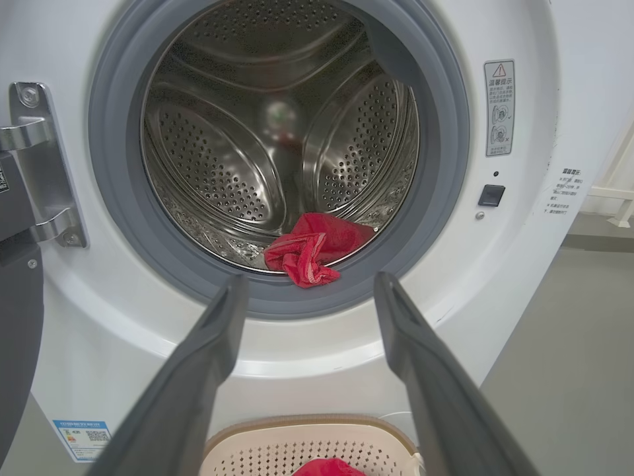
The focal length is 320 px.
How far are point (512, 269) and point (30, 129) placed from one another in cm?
47.3

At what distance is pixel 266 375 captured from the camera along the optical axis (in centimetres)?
40.0

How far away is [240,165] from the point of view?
0.65 meters

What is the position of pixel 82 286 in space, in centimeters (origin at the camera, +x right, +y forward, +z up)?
(-24.6, 32.2, -5.1)

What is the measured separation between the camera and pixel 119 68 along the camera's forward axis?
24.3cm

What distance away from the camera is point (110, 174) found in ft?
0.91

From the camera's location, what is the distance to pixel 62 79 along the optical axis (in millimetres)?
242

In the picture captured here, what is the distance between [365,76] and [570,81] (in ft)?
1.21

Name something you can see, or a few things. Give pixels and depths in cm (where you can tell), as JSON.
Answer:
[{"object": "grey ring", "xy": [314, 304]}, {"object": "metal hinge", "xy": [35, 165], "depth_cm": 25.5}]

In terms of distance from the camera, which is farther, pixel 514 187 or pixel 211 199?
pixel 211 199

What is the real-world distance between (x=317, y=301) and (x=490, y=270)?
0.20 metres

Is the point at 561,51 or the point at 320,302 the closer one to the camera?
the point at 561,51

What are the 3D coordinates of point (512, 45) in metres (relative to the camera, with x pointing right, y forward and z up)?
(0.162, 0.272, 0.160)

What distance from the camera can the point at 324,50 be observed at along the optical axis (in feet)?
1.85

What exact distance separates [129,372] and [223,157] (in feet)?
1.40

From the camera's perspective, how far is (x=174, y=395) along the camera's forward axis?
64mm

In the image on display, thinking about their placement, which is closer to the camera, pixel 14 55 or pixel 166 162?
pixel 14 55

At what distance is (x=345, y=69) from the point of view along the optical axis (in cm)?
57.8
